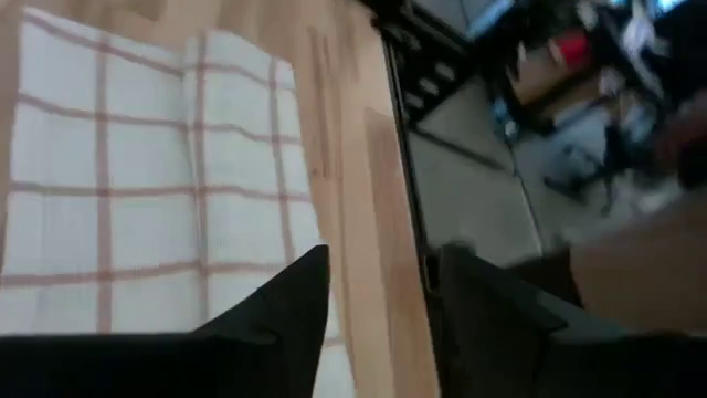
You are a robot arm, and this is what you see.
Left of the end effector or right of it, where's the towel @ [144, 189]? Left.
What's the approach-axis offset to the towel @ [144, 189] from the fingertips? 141 mm.
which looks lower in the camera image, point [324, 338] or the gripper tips Point [324, 338].
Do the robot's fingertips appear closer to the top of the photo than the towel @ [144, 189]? No.
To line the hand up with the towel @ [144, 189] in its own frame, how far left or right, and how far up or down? 160 mm to the left and 21 mm down.
